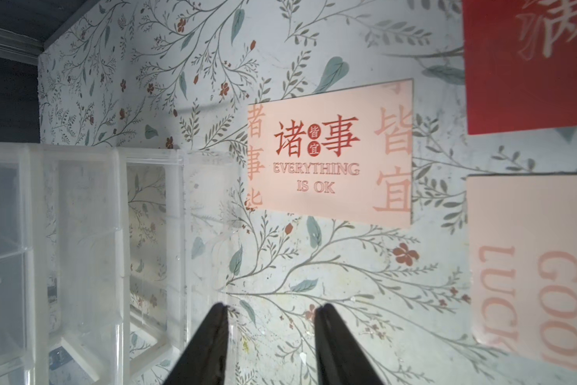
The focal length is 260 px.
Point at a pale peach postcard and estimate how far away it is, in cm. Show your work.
Location: (329, 145)
Edge pixels: (248, 151), (411, 153)
Apparent span = sqrt((411 - 248)^2 + (153 - 151)^2) = 163 px
Physical span ≈ 14.0 cm
Distance from the camera = focal length * physical span / apparent span = 260 * 14.0 / 163 = 22.3 cm
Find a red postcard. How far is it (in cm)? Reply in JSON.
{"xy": [563, 0], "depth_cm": 13.2}
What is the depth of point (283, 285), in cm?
23.5
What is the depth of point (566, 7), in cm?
13.2
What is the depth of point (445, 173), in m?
0.164
